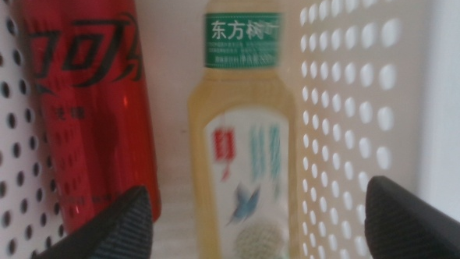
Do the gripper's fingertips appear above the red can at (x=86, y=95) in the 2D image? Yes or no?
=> No.
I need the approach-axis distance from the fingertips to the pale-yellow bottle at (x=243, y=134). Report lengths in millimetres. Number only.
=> 57
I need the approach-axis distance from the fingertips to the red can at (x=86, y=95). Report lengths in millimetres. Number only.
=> 61
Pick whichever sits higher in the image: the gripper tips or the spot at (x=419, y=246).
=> The gripper tips.
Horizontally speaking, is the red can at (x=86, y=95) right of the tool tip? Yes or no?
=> No.
